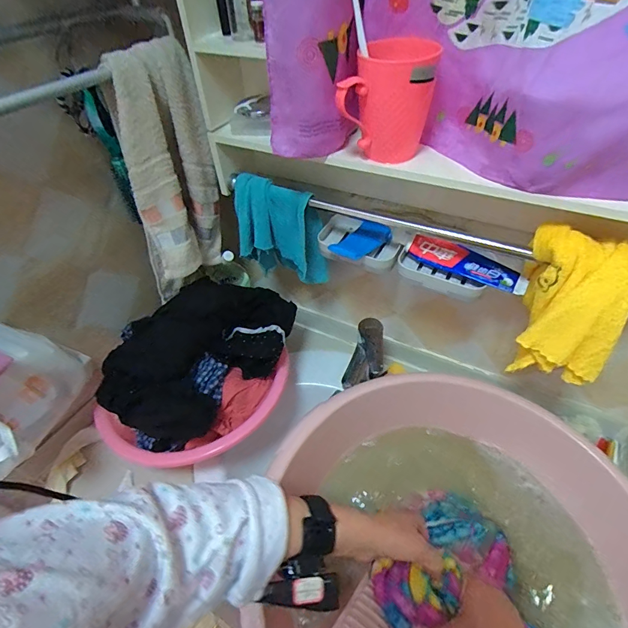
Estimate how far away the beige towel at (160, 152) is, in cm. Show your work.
Edge pixels: (136, 43), (197, 270)
Real span ≈ 36.2 cm
Apparent span = √((197 - 136)² + (270 - 43)²) = 235 px
Focal length ≈ 380 px
Depth = focal length × real span / apparent span = 380 × 36.2 / 235 = 58.5 cm
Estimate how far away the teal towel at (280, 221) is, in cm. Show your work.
Edge pixels: (235, 177), (327, 281)
Real span ≈ 23.4 cm
Apparent span = √((327 - 235)² + (281 - 177)²) = 139 px
Depth = focal length × real span / apparent span = 380 × 23.4 / 139 = 64.0 cm
